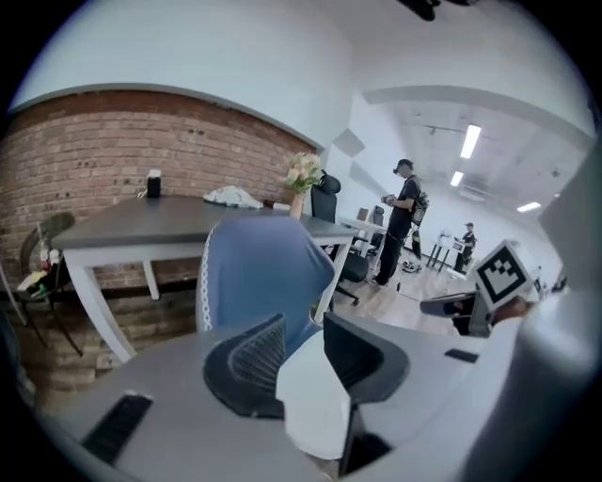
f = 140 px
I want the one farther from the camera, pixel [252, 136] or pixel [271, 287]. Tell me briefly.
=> Pixel [252, 136], it's more distant.
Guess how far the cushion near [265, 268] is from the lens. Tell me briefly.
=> Somewhere near 0.28 metres.
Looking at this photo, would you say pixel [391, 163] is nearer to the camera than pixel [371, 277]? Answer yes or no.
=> no
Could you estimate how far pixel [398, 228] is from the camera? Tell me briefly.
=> Somewhere near 1.60 metres.
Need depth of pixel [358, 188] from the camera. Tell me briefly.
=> 2.14 metres or so.
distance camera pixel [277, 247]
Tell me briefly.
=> Close to 0.32 metres.
